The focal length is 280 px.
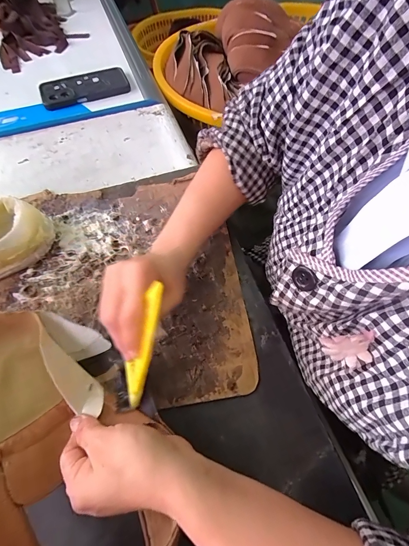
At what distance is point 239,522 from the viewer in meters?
0.175

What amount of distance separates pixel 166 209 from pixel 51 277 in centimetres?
16.5

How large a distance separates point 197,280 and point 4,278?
0.227m

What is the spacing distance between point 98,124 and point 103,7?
2.087ft

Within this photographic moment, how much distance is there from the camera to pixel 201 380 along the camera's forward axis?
291mm

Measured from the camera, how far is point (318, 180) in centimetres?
23.7

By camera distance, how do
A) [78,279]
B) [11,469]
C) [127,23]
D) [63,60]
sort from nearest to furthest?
[11,469] < [78,279] < [63,60] < [127,23]

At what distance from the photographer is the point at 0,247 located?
308mm

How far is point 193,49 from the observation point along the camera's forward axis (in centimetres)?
57.3

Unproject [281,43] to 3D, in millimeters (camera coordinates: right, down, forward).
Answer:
(150, -446, 521)

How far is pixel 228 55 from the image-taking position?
549 mm

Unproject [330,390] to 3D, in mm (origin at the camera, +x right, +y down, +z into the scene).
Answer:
(103, 95, 237)

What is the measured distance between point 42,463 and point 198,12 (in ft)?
7.290

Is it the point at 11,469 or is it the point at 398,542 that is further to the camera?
the point at 11,469

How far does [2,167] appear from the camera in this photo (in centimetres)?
46.9

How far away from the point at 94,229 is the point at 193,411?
0.247m

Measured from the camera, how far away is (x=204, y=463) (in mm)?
207

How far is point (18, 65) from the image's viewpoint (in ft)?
1.953

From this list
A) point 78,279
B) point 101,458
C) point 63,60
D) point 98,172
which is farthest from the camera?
point 63,60

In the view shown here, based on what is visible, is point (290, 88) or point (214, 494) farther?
point (290, 88)

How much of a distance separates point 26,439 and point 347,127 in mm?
353

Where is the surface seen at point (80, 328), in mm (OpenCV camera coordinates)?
(-119, 51, 279)

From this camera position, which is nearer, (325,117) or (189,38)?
(325,117)
